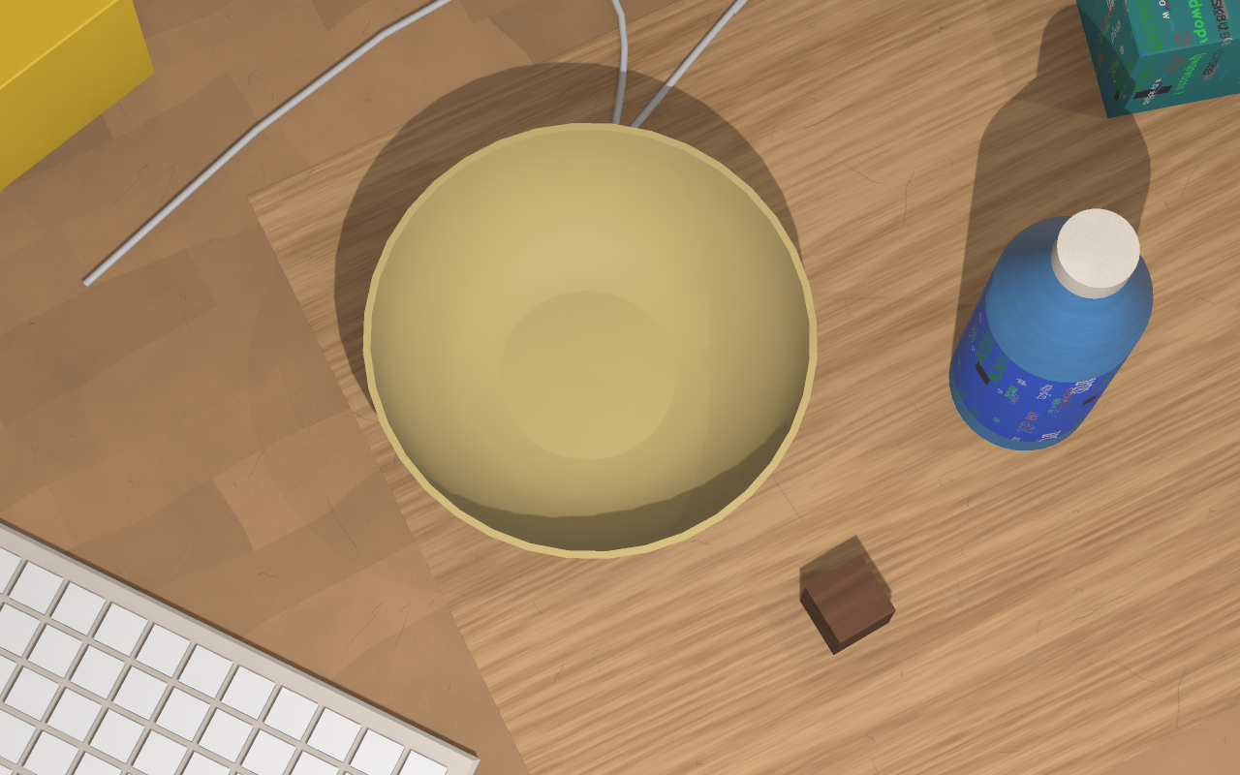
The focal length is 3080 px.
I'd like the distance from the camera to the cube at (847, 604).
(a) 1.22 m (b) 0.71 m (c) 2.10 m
a
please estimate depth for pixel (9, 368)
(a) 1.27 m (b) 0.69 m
a
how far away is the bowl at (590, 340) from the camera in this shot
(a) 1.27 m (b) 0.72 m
a
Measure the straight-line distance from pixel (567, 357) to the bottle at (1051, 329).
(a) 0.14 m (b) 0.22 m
b
